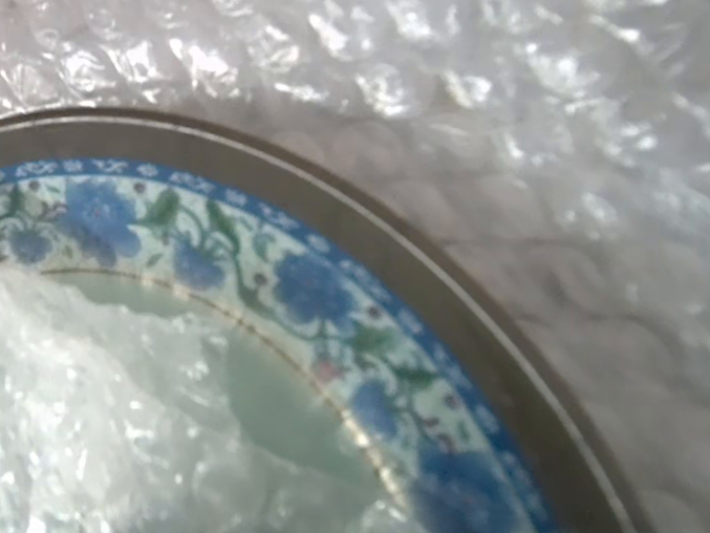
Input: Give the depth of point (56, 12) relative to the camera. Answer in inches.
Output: 4.8 in
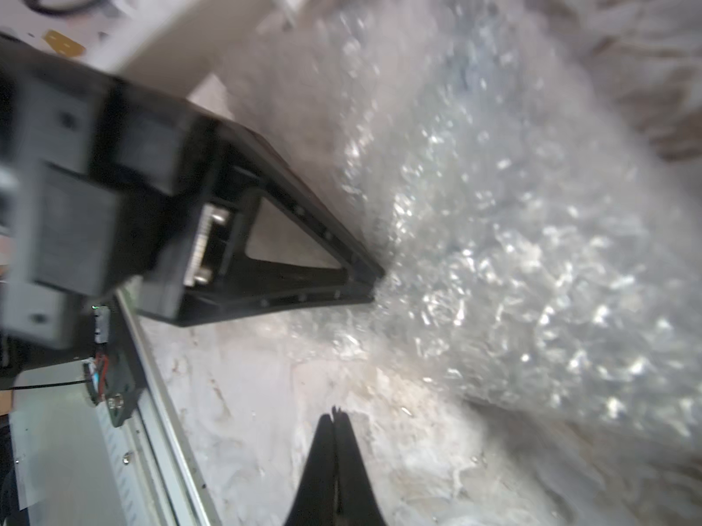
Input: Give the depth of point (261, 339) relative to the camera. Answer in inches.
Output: 7.3 in
